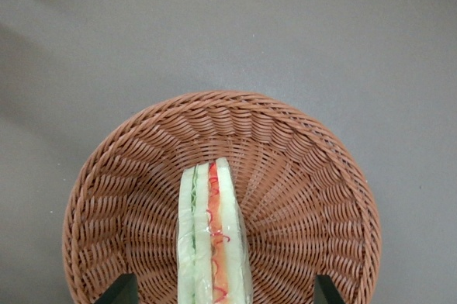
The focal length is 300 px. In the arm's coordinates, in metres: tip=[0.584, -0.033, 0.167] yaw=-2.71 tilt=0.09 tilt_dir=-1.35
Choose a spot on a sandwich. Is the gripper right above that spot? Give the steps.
Sandwich: at (211, 249)
Where the gripper would land: (232, 243)
Gap right in the picture ≈ -0.017 m
Gap up in the picture ≈ -0.003 m
Picture right, in the arm's axes = (cos(yaw), sin(yaw)) = (cos(-2.71), sin(-2.71)) = (-0.908, -0.418)
Picture up, in the arm's axes = (-sin(yaw), cos(yaw)) = (0.418, -0.908)
Move = gap right × picture right + gap up × picture up = -0.017 × (-0.908, -0.418) + (-0.003) × (0.418, -0.908) = (0.014, 0.010) m
Target = tip + move = (0.584, -0.033) + (0.014, 0.010) = (0.598, -0.023) m
Distance to move = √(0.014² + 0.010²) = 0.017 m
Lined up (within 0.02 m)? 0.017 < 0.02, so yes
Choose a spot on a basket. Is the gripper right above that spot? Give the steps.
Basket: at (310, 187)
Where the gripper would land: (232, 243)
Gap right in the picture ≈ 0.079 m
Gap up in the picture ≈ 0.035 m
Picture right, in the arm's axes = (cos(yaw), sin(yaw)) = (cos(-2.71), sin(-2.71)) = (-0.908, -0.418)
Picture up, in the arm's axes = (-sin(yaw), cos(yaw)) = (0.418, -0.908)
Move = gap right × picture right + gap up × picture up = 0.079 × (-0.908, -0.418) + 0.035 × (0.418, -0.908) = (-0.057, -0.065) m
Target = tip + move = (0.584, -0.033) + (-0.057, -0.065) = (0.527, -0.098) m
Distance to move = √((-0.057)² + (-0.065)²) = 0.086 m
Lined up (within 0.02 m)? 0.086 ≥ 0.02, so no
